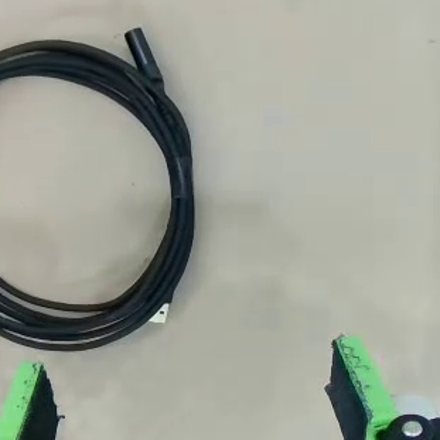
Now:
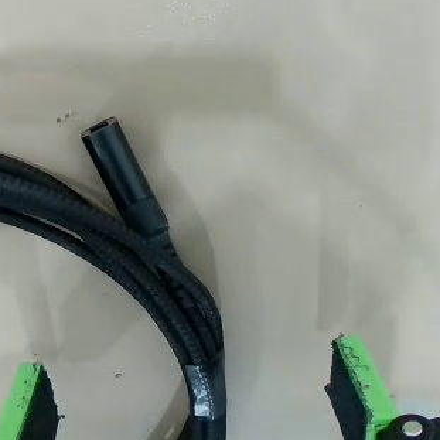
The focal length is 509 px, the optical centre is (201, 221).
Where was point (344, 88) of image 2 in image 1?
[255, 26]
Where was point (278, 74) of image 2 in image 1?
[219, 19]
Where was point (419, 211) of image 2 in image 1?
[307, 94]
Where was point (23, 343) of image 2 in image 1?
[76, 165]
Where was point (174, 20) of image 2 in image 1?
out of view
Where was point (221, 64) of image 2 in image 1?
[191, 14]
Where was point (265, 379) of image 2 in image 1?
[218, 198]
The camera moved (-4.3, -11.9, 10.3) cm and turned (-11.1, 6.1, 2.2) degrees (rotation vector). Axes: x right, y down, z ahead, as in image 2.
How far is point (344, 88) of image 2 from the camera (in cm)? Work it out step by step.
Same point in image 1: (255, 26)
Lens distortion: too large to triangulate
Estimated depth ≈ 13.7 cm
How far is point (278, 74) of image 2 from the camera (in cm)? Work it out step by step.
Same point in image 1: (219, 19)
Lens distortion: too large to triangulate
Estimated depth ≈ 13.4 cm
